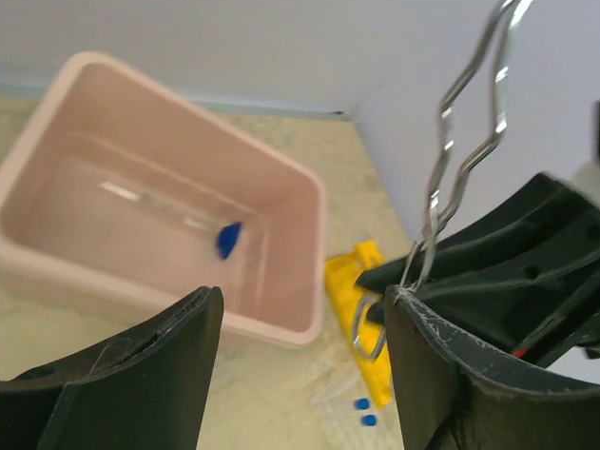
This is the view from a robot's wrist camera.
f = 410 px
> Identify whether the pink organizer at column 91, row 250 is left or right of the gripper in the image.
left
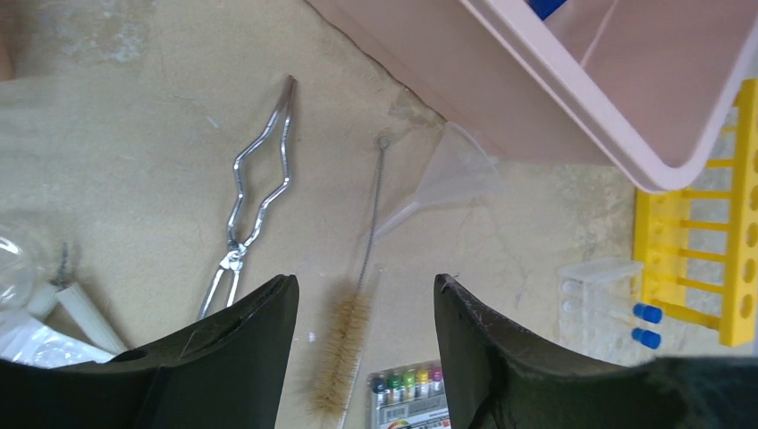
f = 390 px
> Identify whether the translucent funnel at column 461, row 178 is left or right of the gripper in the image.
right
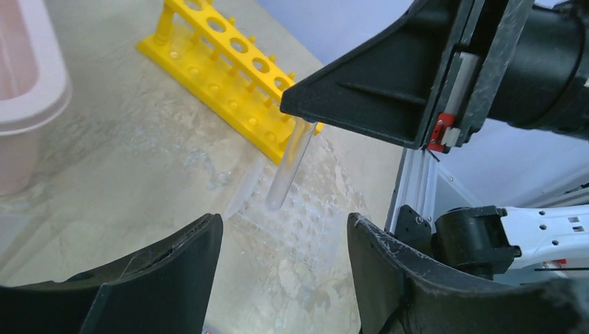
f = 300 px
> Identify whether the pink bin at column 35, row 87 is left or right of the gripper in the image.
left
